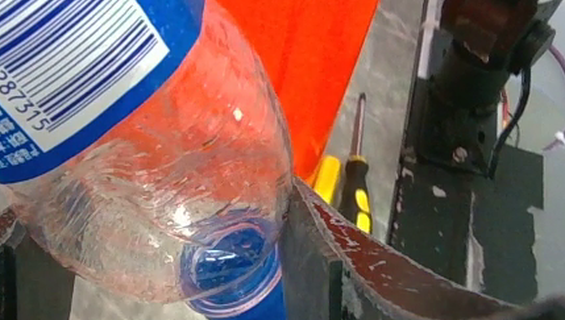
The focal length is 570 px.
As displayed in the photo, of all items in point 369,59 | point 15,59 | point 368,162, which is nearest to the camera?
point 15,59

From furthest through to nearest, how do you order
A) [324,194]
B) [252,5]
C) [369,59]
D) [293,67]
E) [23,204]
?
[369,59], [324,194], [293,67], [252,5], [23,204]

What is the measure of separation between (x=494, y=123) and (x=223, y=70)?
1.712ft

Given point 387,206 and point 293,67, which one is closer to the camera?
point 293,67

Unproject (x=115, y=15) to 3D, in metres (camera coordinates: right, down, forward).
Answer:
(-0.024, -0.021, 0.079)

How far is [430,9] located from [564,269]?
339mm

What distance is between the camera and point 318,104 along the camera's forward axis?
38.2 centimetres

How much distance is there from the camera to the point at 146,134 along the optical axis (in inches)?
3.58

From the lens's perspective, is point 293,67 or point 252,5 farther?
point 293,67

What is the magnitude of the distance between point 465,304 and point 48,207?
0.217ft

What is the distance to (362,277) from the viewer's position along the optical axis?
0.084 meters

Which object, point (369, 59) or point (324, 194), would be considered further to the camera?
point (369, 59)

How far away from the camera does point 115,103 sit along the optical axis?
0.085 m

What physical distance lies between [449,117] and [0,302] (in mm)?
532

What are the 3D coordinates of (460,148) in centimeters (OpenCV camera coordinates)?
(16.1, -1.2, 55.0)

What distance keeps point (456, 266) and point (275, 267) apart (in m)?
0.365

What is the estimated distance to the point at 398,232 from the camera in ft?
1.622

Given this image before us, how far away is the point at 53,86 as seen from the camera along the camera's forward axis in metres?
0.078

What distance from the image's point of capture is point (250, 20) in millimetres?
326

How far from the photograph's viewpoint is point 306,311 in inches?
4.30

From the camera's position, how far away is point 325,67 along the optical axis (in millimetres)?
352

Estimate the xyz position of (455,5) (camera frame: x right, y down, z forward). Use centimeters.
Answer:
(14.6, -13.3, 50.2)

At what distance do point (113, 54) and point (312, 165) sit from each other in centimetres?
37.6
